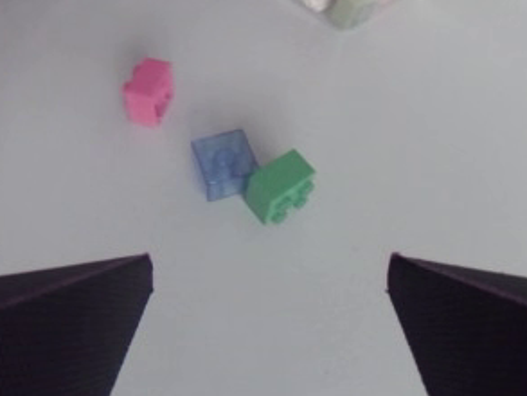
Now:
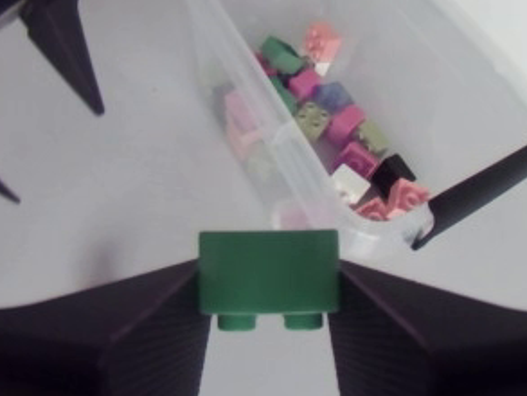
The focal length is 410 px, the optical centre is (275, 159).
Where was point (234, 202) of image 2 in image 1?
out of view
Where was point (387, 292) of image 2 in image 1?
on the gripper
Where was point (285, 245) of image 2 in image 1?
moved
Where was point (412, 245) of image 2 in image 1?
out of view
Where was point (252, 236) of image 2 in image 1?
moved
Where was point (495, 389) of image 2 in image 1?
on the gripper
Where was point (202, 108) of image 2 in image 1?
out of view
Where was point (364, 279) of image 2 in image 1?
on the gripper
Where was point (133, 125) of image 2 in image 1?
out of view
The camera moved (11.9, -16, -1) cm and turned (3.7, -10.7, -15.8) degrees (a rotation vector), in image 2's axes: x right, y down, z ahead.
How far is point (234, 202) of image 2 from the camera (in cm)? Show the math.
In image 1: out of view, so can't triangulate
Estimated depth: about 36.4 cm
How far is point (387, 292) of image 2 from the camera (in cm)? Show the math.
In image 1: it moves with the camera, so can't triangulate
Estimated depth: about 7.4 cm
